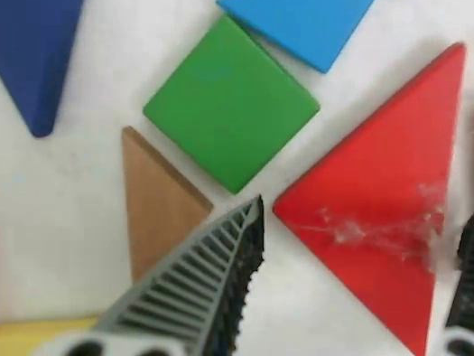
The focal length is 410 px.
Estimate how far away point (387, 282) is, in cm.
12.7
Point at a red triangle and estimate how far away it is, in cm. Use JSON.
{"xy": [395, 149], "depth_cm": 11.7}
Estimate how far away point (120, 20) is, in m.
0.116
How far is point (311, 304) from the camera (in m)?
0.137
